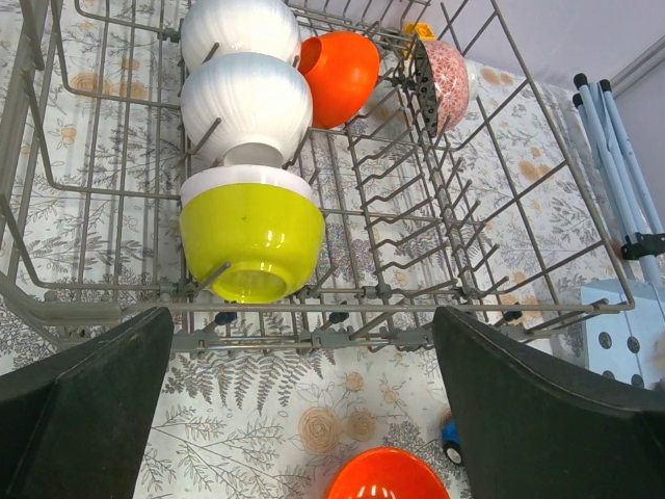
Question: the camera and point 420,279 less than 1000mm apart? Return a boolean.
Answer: True

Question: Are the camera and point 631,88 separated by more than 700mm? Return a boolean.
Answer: True

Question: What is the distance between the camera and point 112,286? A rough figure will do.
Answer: Approximately 336mm

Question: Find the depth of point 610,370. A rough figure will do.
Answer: Approximately 510mm

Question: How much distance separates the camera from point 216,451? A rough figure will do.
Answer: Approximately 346mm

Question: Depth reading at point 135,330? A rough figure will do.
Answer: Approximately 115mm

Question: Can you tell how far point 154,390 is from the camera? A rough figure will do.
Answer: Approximately 127mm

